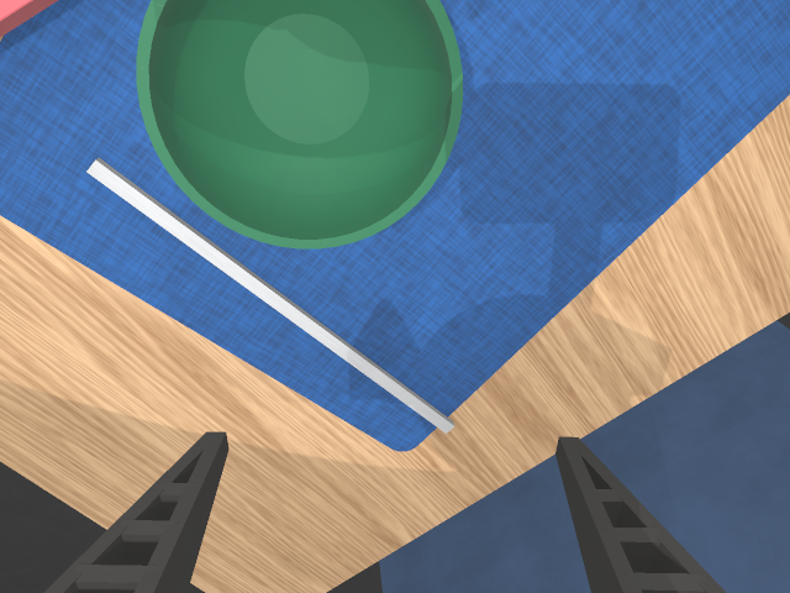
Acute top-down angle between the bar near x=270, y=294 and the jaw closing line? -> 44°
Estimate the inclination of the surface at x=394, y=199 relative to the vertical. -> 7°
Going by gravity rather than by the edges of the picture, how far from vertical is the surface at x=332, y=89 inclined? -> 90°
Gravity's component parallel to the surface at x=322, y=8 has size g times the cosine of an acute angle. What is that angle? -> 52°
